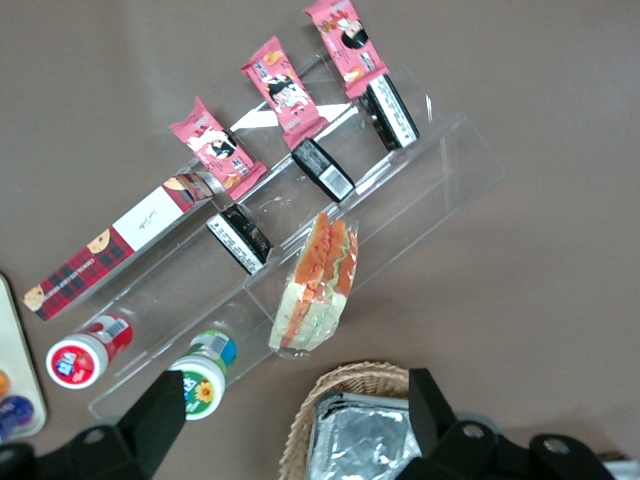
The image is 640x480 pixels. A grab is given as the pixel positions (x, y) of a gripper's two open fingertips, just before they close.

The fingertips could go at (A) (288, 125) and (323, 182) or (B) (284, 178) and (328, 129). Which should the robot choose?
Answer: B

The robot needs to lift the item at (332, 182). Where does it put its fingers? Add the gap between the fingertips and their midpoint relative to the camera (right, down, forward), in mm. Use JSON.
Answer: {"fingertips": [[307, 189], [341, 154]], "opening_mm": 53, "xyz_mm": [0, -76, 430]}

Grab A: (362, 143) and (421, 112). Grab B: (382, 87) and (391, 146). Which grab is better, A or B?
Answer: A

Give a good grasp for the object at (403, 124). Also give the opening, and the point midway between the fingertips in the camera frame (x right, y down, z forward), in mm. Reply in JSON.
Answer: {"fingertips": [[365, 131], [408, 105]], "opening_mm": 54, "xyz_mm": [69, -133, 421]}

